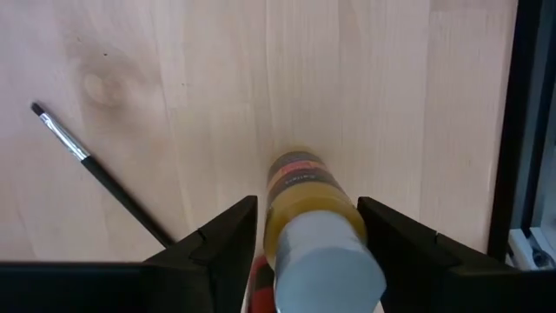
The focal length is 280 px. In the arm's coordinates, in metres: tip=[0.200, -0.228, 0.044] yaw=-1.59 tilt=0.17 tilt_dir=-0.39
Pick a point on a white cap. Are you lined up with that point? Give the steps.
White cap: at (331, 281)
Where the gripper would land: (306, 208)
Error right in the picture: about -0.001 m
Error up in the picture: about -0.001 m
Picture right, in the arm's axes = (cos(yaw), sin(yaw)) = (cos(-1.59), sin(-1.59)) = (-0.019, -1.000)
Picture up, in the arm's axes = (-sin(yaw), cos(yaw)) = (1.000, -0.019)
Move = error right * picture right + error up * picture up = -0.001 * (-0.019, -1.000) + (-0.001) * (1.000, -0.019) = (-0.001, 0.001) m
Target = tip + move = (0.200, -0.228) + (-0.001, 0.001) = (0.199, -0.227) m
Distance to move = sqrt((-0.001)^2 + 0.001^2) = 0.001 m
Lined up (within 0.02 m)? 0.001 < 0.02, so yes
